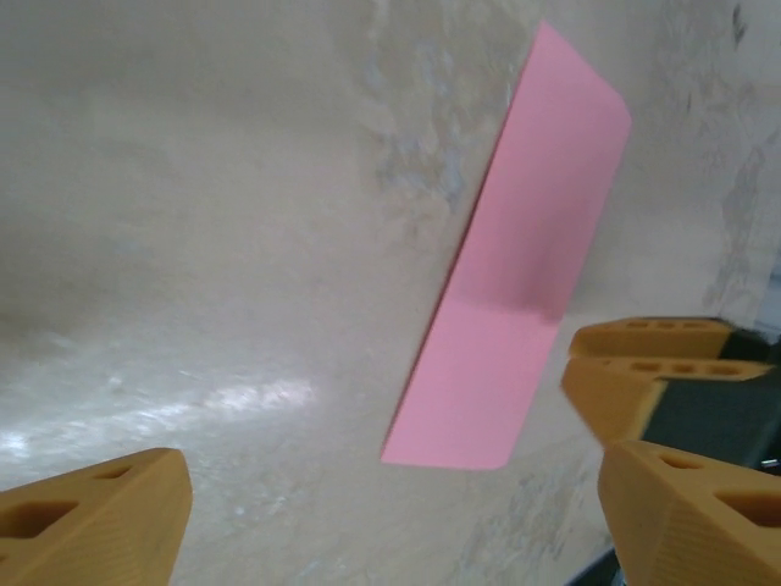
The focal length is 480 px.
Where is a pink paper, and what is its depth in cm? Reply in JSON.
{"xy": [486, 347], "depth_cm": 22.9}
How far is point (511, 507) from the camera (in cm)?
29.3
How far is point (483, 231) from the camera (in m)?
0.205
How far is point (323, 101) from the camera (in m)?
0.142
